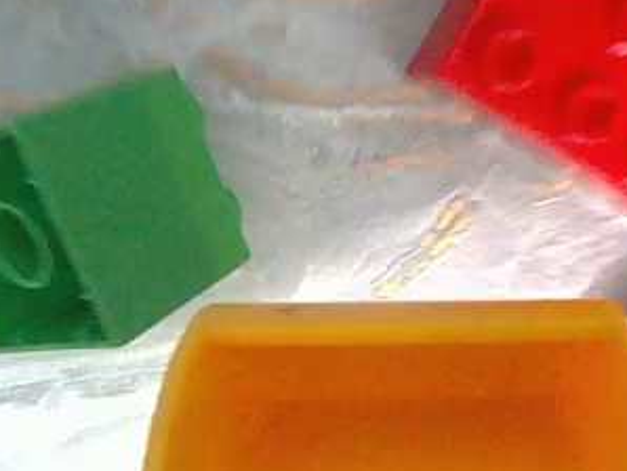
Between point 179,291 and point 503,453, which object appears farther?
point 179,291

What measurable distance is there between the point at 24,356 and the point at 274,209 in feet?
0.158

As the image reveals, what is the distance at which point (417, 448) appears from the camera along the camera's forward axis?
73 millimetres

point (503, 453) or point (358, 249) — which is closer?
point (503, 453)

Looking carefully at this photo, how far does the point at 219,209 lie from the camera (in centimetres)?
12.5

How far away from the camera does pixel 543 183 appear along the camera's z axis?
0.487 ft

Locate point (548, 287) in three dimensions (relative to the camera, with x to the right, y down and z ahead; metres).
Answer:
(0.044, 0.010, 0.153)

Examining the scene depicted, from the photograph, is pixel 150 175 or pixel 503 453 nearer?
pixel 503 453

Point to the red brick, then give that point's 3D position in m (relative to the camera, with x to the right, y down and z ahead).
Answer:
(619, 70), at (0.048, -0.026, 0.126)

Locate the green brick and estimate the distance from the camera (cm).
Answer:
(72,209), 10.6 cm

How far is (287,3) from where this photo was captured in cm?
13.6

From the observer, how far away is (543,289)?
0.501 feet

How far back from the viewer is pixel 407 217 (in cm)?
14.6

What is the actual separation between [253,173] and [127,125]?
1.17 inches

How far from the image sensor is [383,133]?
14.2 cm

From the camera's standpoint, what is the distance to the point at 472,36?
12.2 centimetres

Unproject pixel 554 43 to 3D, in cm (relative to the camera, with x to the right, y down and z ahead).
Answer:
(3.7, -2.9, 12.4)

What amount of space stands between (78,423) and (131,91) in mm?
61
